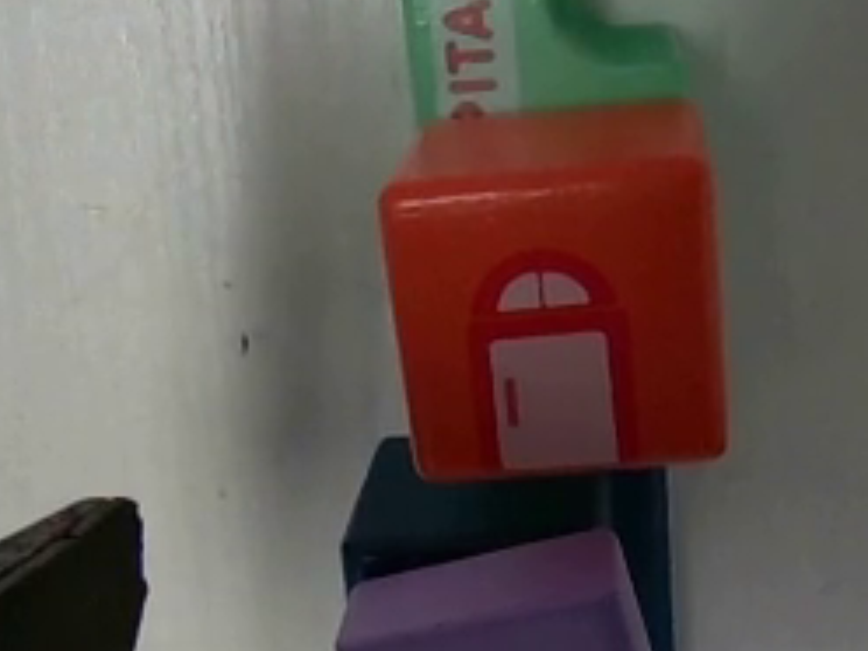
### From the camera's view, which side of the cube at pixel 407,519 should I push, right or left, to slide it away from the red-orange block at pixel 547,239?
right

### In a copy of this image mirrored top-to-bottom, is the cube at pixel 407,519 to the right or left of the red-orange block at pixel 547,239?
left

